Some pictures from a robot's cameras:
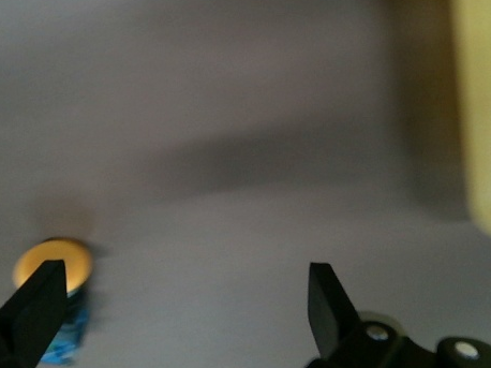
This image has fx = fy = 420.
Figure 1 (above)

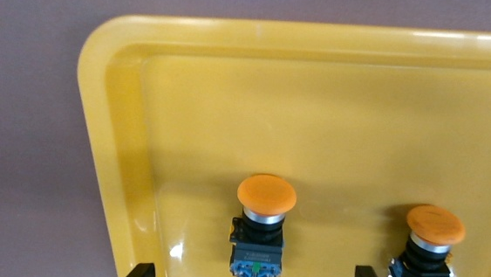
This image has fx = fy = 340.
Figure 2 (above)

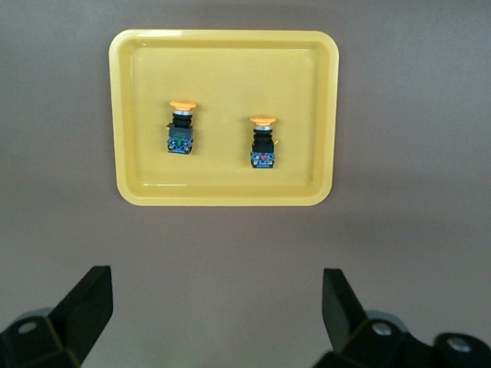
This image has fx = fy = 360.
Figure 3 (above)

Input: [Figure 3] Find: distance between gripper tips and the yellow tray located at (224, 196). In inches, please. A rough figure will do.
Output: 16 inches
